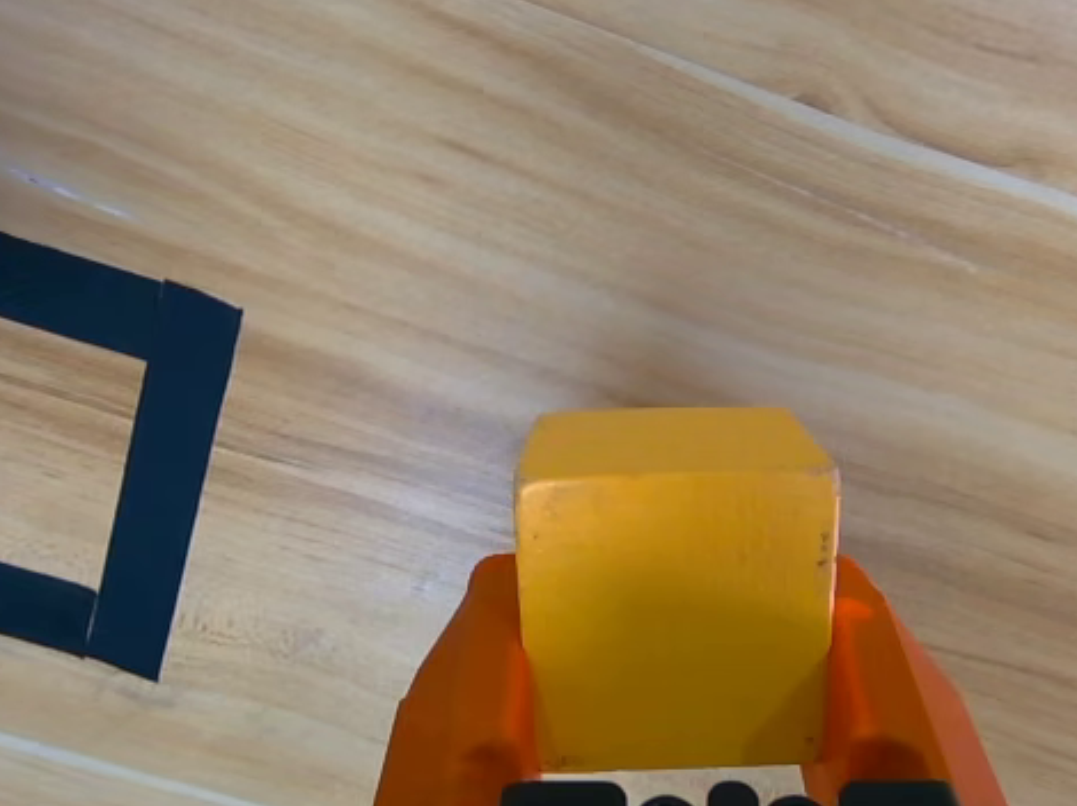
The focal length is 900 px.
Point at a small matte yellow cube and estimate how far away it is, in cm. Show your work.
Position in the image: (679, 530)
Endpoints: (520, 592), (831, 586)
Size in pixels = sqrt((831 - 520)**2 + (592 - 586)**2) = 311 px
Physical size ~ 3.8 cm
Distance = focal length * physical size / size in pixels = 900 * 3.8 / 311 = 11.0 cm
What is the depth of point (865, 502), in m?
0.23
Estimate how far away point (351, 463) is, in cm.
22.8
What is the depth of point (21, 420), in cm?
22.3
